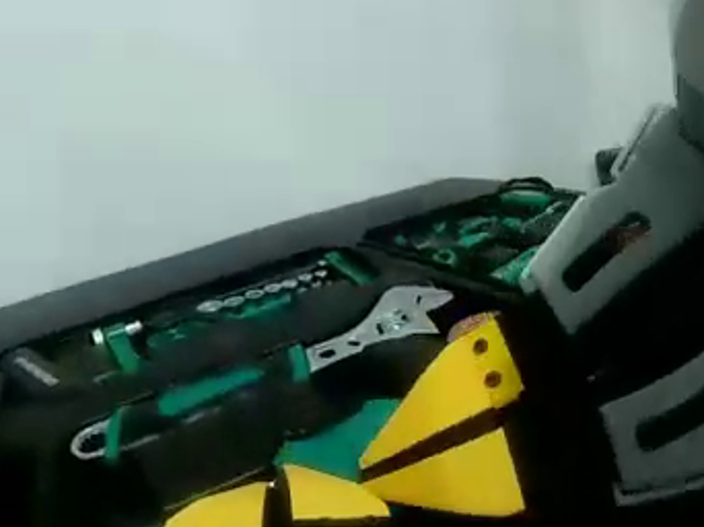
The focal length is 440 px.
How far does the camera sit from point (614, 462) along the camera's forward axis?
0.252 feet

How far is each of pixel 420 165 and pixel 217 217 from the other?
0.375 meters

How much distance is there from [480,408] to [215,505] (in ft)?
0.220

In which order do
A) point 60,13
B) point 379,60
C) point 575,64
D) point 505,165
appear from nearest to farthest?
point 60,13, point 379,60, point 505,165, point 575,64

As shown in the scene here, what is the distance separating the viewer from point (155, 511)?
10.8cm

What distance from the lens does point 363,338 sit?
0.676 feet

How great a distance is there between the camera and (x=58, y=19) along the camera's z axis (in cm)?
38.0

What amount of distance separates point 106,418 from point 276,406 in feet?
0.240

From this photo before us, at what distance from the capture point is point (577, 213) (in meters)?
0.104

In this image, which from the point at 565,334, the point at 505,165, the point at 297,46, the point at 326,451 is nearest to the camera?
the point at 565,334

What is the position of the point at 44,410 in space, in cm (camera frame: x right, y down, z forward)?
(-13.9, 6.7, 15.5)

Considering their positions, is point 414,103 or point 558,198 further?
point 414,103

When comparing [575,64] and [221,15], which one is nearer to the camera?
[221,15]

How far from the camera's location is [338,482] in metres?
0.096

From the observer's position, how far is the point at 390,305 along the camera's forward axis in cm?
23.7

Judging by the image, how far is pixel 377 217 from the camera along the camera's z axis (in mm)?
499

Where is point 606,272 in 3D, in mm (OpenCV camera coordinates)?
(63, 1, 93)

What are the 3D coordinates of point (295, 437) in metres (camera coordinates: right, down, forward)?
(-0.018, 0.060, 0.142)

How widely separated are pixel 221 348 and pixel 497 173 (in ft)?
2.657

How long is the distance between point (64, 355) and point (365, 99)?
581 millimetres

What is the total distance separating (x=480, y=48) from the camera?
0.785 meters

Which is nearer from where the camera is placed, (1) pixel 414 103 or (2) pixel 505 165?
(1) pixel 414 103
